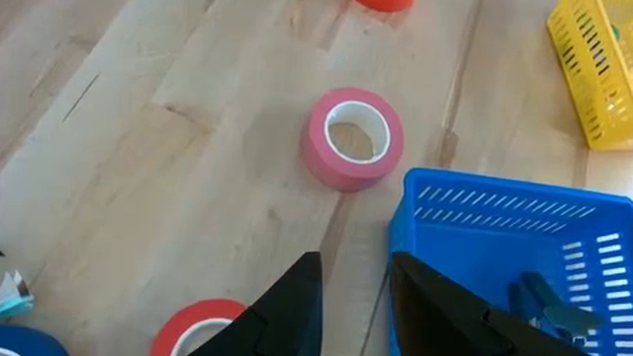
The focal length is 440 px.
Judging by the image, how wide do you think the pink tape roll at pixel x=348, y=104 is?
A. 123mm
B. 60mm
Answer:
B.
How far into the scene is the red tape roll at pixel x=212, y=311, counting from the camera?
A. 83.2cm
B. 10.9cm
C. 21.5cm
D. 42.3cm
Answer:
C.
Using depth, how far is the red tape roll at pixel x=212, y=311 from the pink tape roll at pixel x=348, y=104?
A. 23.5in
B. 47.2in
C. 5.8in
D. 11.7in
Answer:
C.
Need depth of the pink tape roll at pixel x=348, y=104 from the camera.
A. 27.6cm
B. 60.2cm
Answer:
A.
